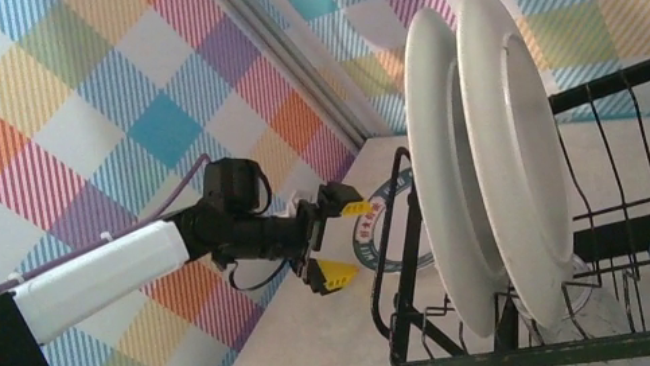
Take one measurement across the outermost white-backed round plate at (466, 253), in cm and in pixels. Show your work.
Physical size ≈ 17.7 cm
Edge pixels: (414, 14), (483, 336)
Size in the image = √((483 − 414)² + (336 − 14)²) = 329 px
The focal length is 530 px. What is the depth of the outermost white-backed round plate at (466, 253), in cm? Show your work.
Depth = focal length × physical size ÷ size in the image = 530 × 17.7 ÷ 329 = 28.5 cm
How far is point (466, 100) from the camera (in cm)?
22.6
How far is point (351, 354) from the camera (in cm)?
70.4
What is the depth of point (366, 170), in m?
0.95
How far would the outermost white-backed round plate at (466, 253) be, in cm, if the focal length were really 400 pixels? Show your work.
Depth = focal length × physical size ÷ size in the image = 400 × 17.7 ÷ 329 = 21.5 cm
